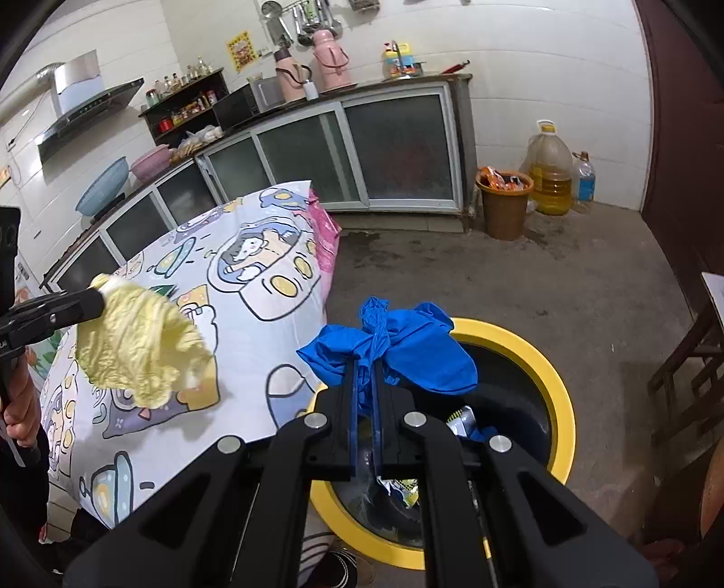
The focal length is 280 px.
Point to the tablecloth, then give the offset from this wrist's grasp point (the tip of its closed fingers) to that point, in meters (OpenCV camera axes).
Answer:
(272, 290), offset (-0.131, -0.042, 0.259)

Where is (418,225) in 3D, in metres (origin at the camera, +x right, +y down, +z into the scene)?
(0.282, -0.342, 1.339)

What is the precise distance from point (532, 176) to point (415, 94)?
0.793m

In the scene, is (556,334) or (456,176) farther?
(456,176)

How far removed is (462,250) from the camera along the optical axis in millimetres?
1170

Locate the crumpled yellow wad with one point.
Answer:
[136,346]

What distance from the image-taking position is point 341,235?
149.9 cm

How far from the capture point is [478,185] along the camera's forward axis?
3.411ft

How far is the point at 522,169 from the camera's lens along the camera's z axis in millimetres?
1309

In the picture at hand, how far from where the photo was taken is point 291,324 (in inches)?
14.43

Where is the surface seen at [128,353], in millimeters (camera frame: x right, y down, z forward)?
(-171, 43, 146)

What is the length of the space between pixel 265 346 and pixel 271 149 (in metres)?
1.406

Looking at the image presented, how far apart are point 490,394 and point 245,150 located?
5.668ft

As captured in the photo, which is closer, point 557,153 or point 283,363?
point 283,363

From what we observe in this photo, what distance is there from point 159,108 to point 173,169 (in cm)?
89.8

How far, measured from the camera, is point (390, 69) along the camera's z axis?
122.0 cm

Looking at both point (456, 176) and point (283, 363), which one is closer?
point (283, 363)

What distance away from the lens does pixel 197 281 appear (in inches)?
17.55

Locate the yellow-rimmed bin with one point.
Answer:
(550,371)

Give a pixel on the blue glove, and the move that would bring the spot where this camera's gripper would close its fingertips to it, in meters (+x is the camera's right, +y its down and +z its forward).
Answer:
[407, 348], offset (0.019, -0.012, -0.008)

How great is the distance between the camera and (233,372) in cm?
27.1
